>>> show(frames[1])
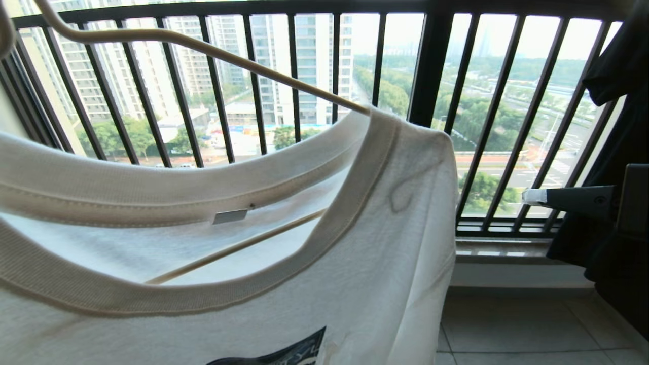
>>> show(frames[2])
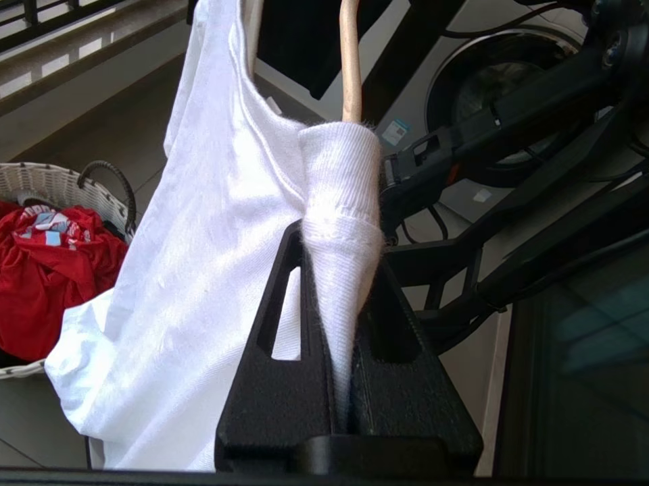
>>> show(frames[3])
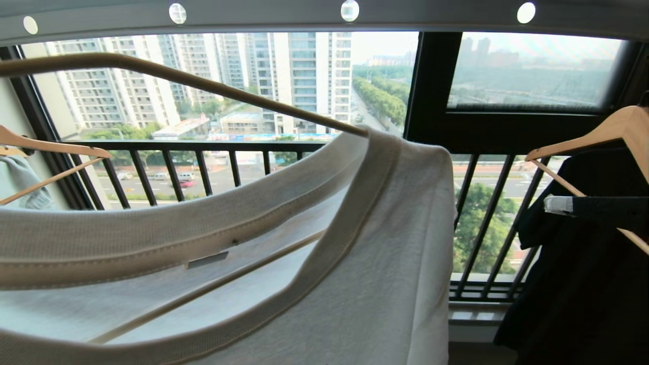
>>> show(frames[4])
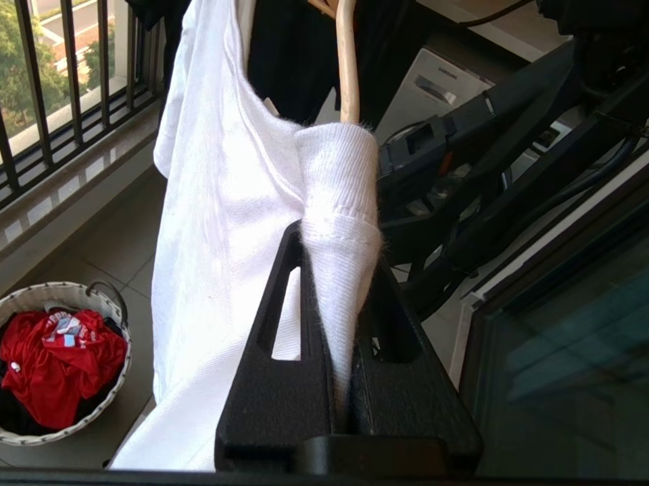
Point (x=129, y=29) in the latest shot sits 134 cm from the camera.
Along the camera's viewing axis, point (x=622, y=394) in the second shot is 136 cm out.
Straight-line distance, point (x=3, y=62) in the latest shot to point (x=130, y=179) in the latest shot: 58 cm.
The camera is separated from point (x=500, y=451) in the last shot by 158 cm.
